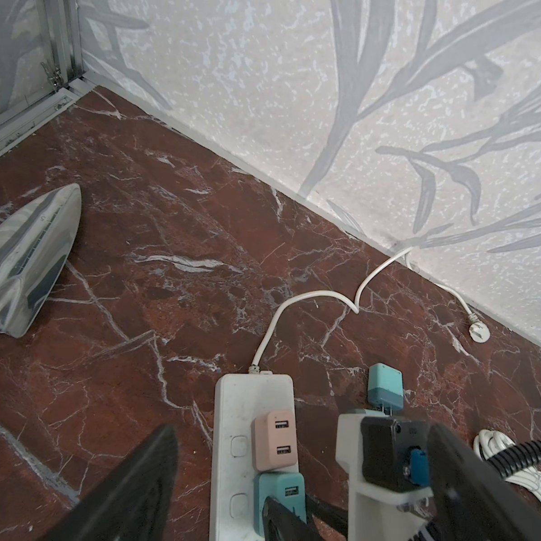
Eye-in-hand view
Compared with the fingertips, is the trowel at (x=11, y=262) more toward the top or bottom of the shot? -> The trowel at (x=11, y=262) is nearer the top of the shot than the fingertips.
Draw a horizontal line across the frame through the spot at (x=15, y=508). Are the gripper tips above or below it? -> In the frame, the gripper tips are above the spot at (x=15, y=508).
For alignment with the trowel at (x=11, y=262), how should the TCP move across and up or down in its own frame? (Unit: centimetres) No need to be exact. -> It's 26 centimetres to the left and 3 centimetres down.
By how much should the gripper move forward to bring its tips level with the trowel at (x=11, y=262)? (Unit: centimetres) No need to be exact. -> That'd be 19 centimetres.
